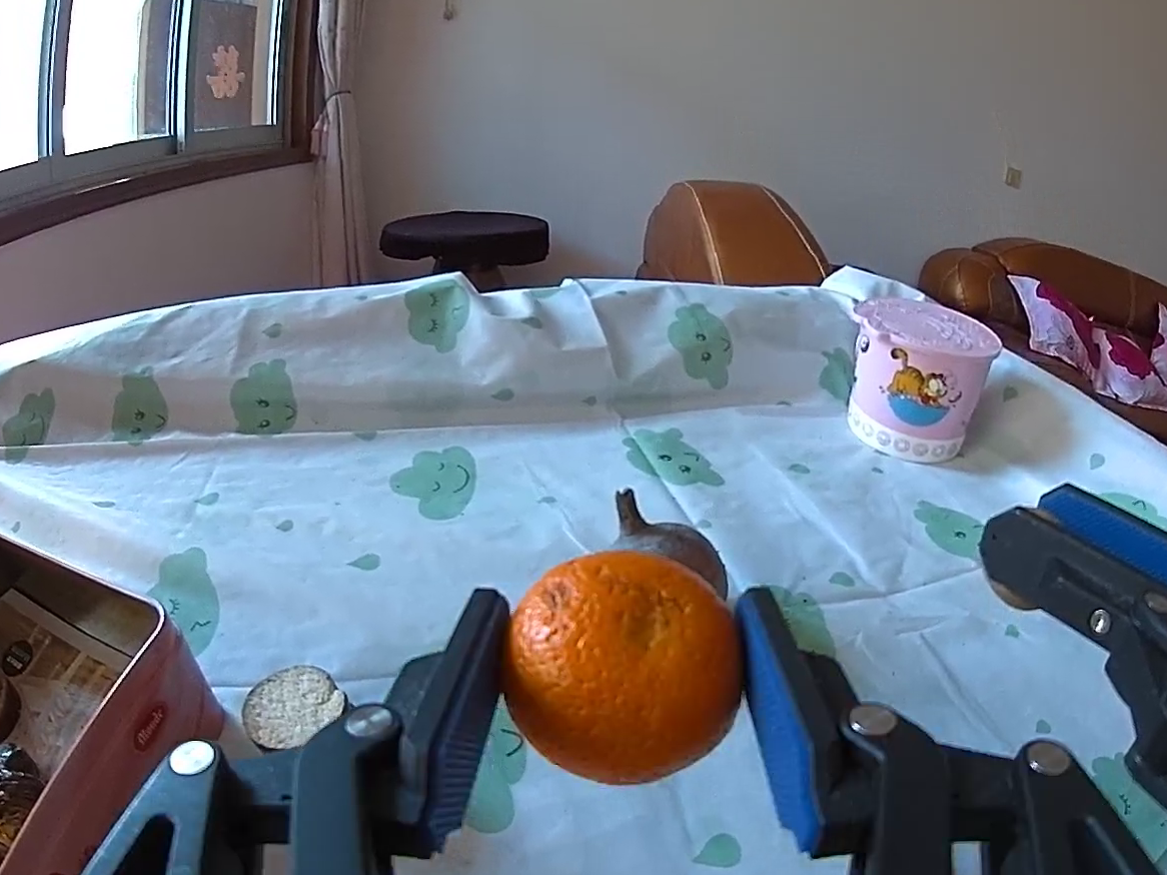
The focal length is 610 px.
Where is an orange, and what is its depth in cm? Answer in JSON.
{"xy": [624, 661], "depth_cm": 9.7}
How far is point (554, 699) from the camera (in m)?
0.096
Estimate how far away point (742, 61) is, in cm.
202.9
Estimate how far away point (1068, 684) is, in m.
0.197
